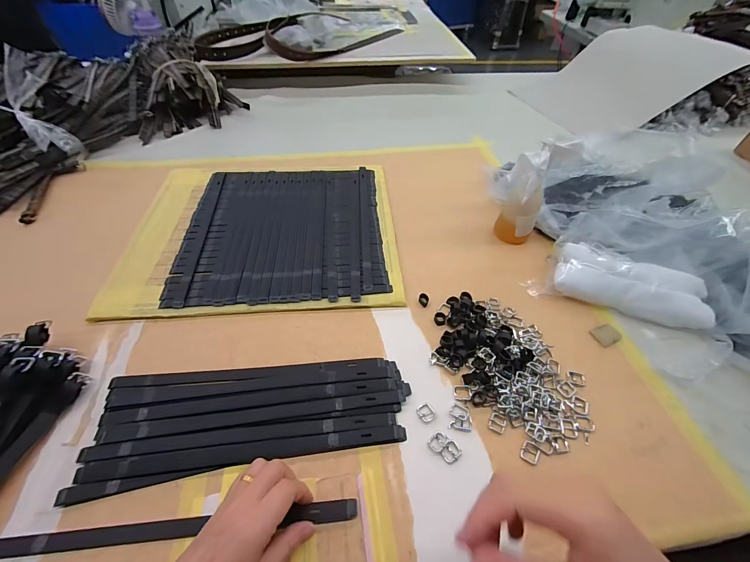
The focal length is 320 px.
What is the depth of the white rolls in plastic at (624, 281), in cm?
49.8
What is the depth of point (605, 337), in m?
0.467
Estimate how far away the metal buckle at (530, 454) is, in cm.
36.3
